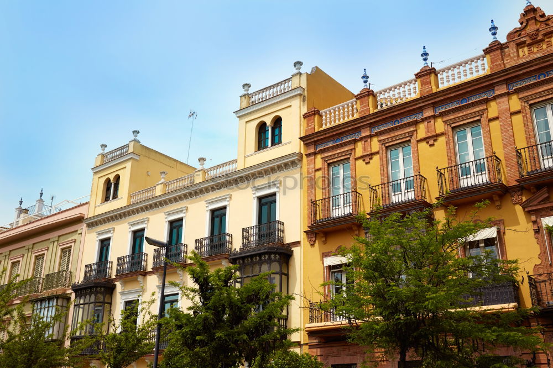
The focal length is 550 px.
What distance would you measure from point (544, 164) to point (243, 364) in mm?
10675

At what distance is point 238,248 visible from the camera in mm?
23438

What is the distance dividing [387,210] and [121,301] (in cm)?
1490

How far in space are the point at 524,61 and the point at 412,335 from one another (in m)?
10.2

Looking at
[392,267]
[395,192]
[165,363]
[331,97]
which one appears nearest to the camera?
[392,267]

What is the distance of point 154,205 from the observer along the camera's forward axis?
2797cm

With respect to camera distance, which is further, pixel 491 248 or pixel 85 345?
pixel 85 345

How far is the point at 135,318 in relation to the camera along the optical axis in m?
22.3

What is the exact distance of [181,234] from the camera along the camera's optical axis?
26.4 metres

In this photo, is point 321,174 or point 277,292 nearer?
point 277,292

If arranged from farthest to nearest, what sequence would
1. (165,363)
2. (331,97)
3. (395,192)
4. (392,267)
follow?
(331,97) > (395,192) > (165,363) > (392,267)

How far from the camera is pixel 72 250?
31688mm

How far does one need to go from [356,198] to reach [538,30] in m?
8.17

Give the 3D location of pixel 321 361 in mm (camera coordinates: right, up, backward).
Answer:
(1558, -6148, -19188)

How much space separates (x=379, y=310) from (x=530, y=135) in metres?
8.09

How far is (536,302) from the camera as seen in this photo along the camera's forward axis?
15.4 metres

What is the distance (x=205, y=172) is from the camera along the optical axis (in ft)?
87.4

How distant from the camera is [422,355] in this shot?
13.2m

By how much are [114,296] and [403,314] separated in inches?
726

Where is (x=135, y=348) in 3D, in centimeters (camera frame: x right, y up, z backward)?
(-535, -628, -2111)

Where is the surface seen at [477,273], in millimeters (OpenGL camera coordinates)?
(4899, -2177, -13523)

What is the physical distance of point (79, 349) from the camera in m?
21.5
